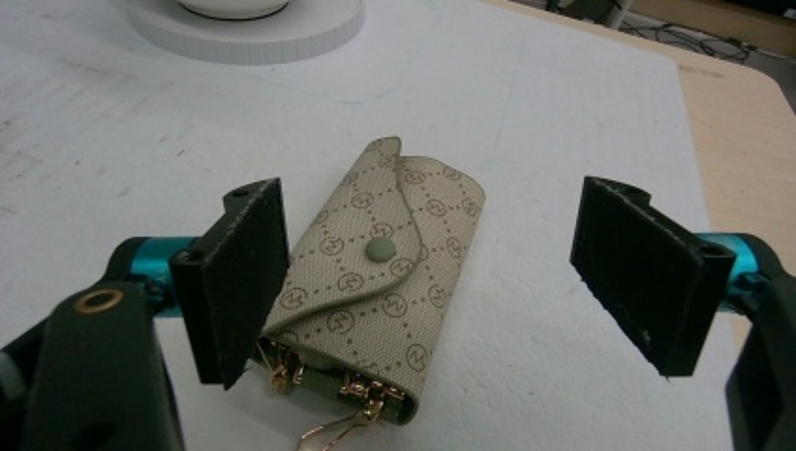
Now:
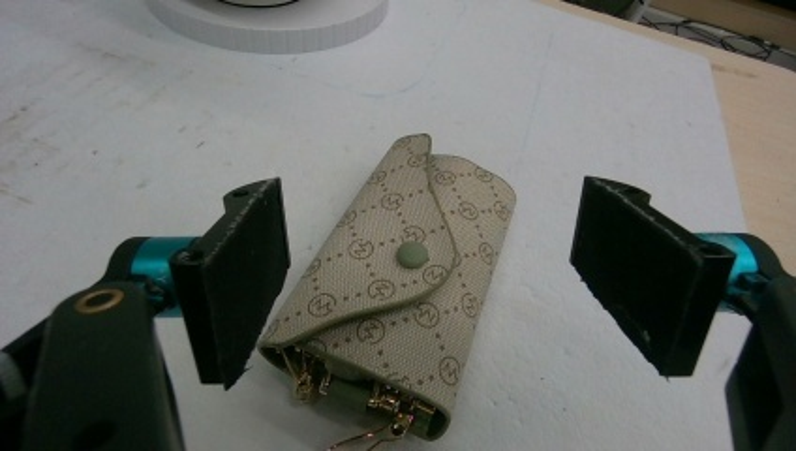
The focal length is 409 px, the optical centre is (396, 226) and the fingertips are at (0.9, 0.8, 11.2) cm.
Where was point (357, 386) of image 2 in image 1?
[329, 374]
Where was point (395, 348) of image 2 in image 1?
[363, 337]
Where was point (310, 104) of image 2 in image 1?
[288, 112]
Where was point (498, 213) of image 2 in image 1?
[466, 209]
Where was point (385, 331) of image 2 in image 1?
[354, 321]
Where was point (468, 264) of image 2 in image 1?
[436, 257]
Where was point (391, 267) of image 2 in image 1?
[360, 262]
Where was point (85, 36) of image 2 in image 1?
[68, 52]
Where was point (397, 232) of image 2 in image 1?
[366, 228]
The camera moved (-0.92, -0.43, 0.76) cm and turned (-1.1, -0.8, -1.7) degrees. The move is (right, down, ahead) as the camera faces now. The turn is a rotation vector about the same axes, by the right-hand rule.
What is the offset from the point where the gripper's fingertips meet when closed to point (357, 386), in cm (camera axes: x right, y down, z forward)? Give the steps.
Match in image 1: (329, 374)
Lens distortion: small
With the camera's turn undone = (329, 374) rotated by (1.1, 0.8, 1.7) degrees = (331, 363)
Parallax in x = 331 − 357 = -26 px
Pixels from centre = 331 − 396 = -65 px
Depth = (focal length × move right − pixels from centre × move ahead) / parallax = (409 × (-0.92) − (-65) × 0.76) / (-26) = (-376.28 − (-49.4)) / (-26) = -326.88 / (-26) = 12.6 cm
Right of the camera = (x − centre x) × depth / focal length = (357 − 396) × 12.6 / 409 = -1.2 cm
Down from the camera = (y − centre y) × depth / focal length = (386 − 226) × 12.6 / 409 = 4.9 cm
From the fingertips = (right, down, depth) − fingertips = (-1.2, 4.9, 12.6) − (0.9, 0.8, 11.2) = (-2.1, 4.1, 1.4) cm
Would closing now pinch that exact spot? no
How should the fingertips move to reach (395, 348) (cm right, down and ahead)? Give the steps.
Match in image 1: (363, 337)
Lens distortion: small
With the camera's turn undone = (363, 337) rotated by (1.1, 0.8, 1.7) degrees = (366, 328)
Parallax in x = 366 − 395 = -29 px
Pixels from centre = 366 − 396 = -30 px
Depth = (focal length × move right − pixels from centre × move ahead) / parallax = (409 × (-0.92) − (-30) × 0.76) / (-29) = (-376.28 − (-22.8)) / (-29) = -353.48 / (-29) = 12.2 cm
Right of the camera = (x − centre x) × depth / focal length = (395 − 396) × 12.2 / 409 = 0.0 cm
Down from the camera = (y − centre y) × depth / focal length = (348 − 226) × 12.2 / 409 = 3.6 cm
From the fingertips = (right, down, depth) − fingertips = (0.0, 3.6, 12.2) − (0.9, 0.8, 11.2) = (-0.9, 2.8, 1.0) cm
Would closing now pinch that exact spot? no
